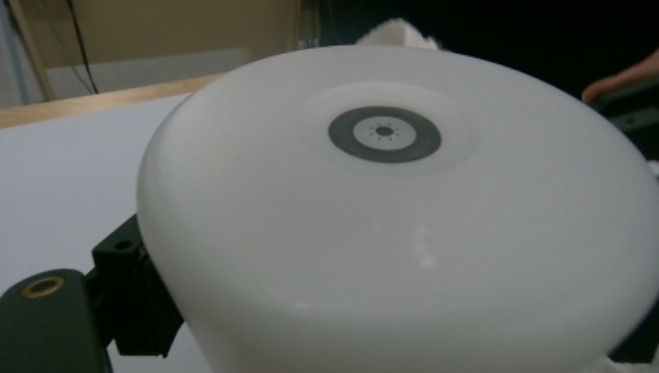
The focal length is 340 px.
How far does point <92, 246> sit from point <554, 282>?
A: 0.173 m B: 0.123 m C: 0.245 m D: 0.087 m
C
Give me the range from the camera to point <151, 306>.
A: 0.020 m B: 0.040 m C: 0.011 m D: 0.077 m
D
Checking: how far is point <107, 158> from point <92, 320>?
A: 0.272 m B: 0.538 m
A
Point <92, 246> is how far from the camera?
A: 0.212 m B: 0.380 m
A
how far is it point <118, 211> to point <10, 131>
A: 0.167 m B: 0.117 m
A
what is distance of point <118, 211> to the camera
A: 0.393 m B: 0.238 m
B
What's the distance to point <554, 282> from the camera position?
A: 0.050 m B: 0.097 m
A
